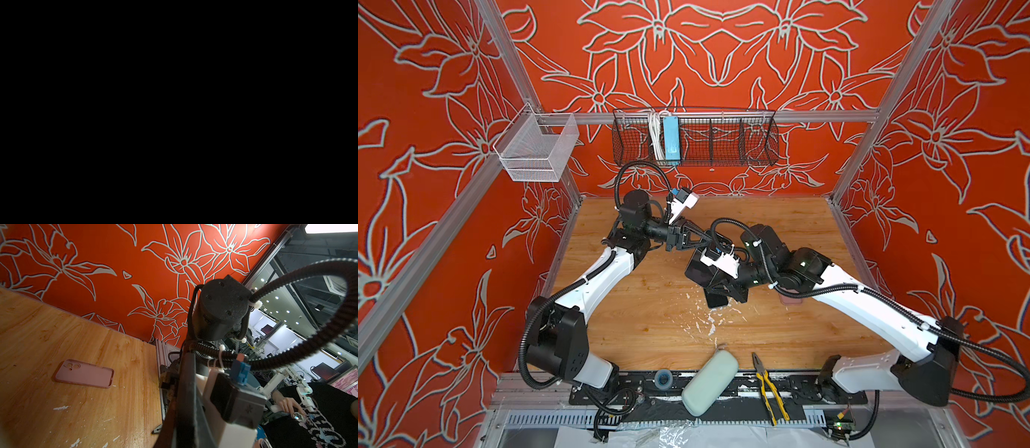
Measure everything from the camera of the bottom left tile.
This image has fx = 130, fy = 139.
I'm curious how wide the pink phone case near [83, 374] is. Answer: 2.9 inches.
Depth reading at the pink phone case near [83, 374]? Answer: 16.0 inches.
